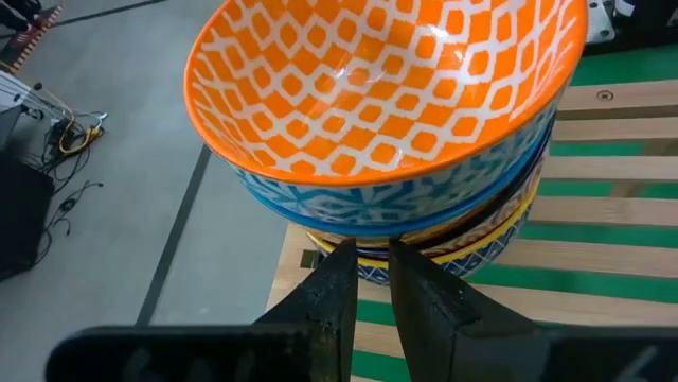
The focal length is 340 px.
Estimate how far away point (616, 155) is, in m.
0.201
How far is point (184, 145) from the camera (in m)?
1.834
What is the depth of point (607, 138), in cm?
20.0
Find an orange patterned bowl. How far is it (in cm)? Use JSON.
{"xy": [371, 104], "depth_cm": 15.1}
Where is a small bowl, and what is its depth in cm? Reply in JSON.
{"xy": [462, 261], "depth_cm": 12.4}
